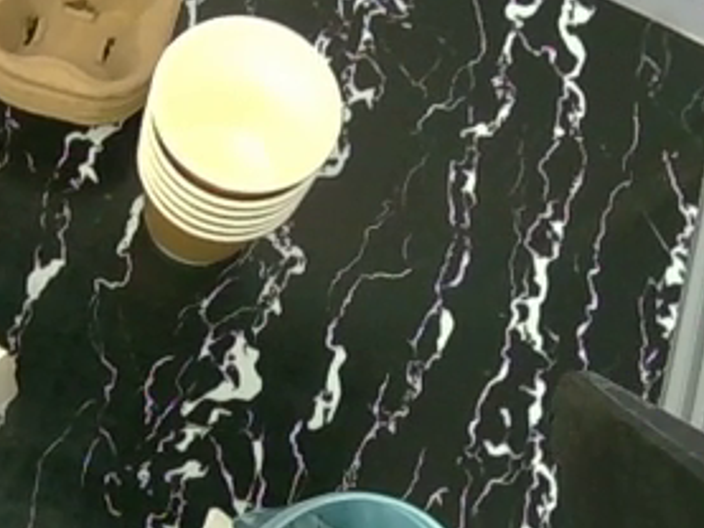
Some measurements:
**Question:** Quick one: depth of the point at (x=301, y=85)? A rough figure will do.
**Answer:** From the lens, the point at (x=301, y=85) is about 0.47 m away.

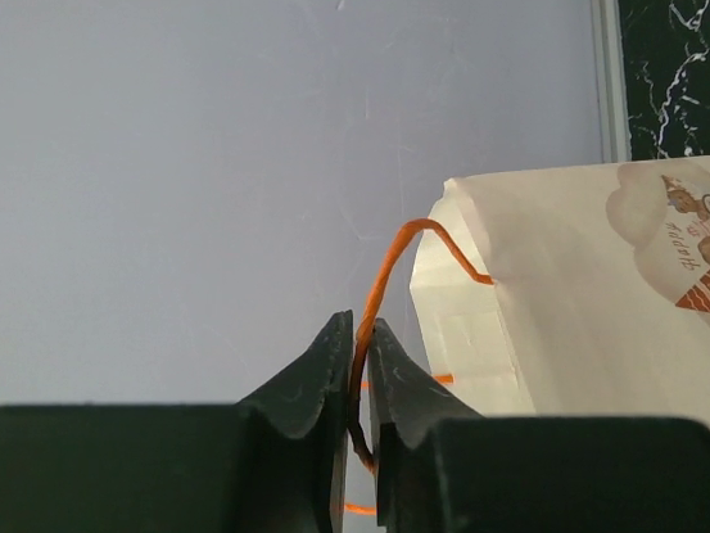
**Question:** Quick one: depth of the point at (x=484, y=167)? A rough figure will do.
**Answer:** From the lens, the point at (x=484, y=167) is about 0.48 m away.

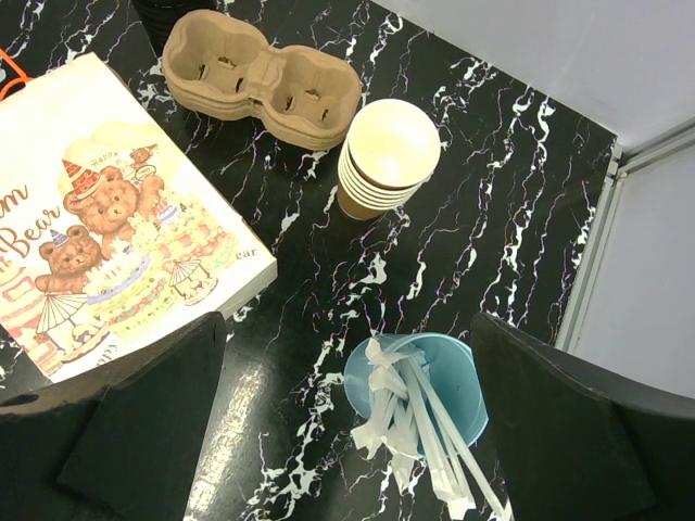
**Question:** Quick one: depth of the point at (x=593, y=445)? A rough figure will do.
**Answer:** From the lens, the point at (x=593, y=445) is about 0.08 m away.

